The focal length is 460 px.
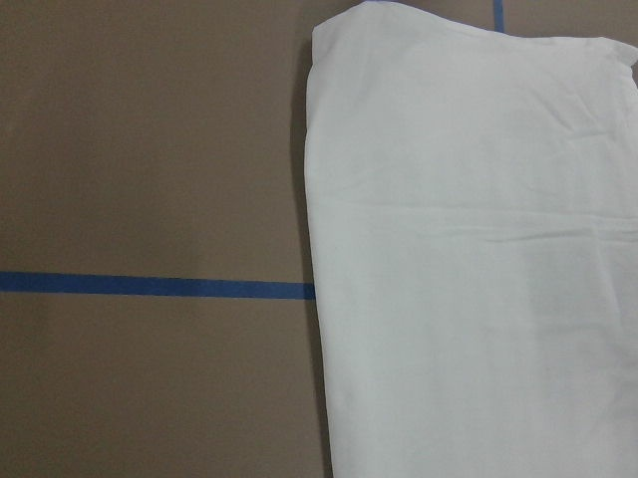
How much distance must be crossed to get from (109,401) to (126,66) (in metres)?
0.188

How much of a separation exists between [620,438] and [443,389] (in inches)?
6.32

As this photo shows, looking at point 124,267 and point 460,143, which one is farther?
point 460,143

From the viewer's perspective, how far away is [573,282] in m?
0.359

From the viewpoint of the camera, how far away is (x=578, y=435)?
1.101 feet

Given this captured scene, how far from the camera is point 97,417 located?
0.774ft

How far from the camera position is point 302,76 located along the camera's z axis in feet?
1.017

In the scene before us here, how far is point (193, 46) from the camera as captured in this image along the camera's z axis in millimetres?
287

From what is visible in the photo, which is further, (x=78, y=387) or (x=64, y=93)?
(x=64, y=93)

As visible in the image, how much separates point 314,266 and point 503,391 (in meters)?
0.162

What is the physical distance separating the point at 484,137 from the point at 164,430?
0.966 feet

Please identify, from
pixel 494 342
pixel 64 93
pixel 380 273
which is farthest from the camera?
pixel 494 342

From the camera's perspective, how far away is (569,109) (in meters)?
0.390

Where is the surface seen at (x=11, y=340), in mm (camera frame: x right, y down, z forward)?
(-152, 49, 228)

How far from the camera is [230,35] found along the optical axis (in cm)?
29.6

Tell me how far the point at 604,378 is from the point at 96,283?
1.188 feet

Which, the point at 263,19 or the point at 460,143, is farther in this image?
the point at 460,143

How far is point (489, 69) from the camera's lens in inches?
14.45

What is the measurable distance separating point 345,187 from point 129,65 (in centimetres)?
14.9

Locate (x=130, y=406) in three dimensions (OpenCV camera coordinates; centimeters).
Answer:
(-9.9, 8.6, 24.2)

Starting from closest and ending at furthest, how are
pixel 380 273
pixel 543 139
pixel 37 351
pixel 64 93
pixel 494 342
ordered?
1. pixel 37 351
2. pixel 64 93
3. pixel 380 273
4. pixel 494 342
5. pixel 543 139

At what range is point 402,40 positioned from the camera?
1.116 feet

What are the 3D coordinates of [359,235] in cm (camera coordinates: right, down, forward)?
(2.6, -0.4, 30.2)
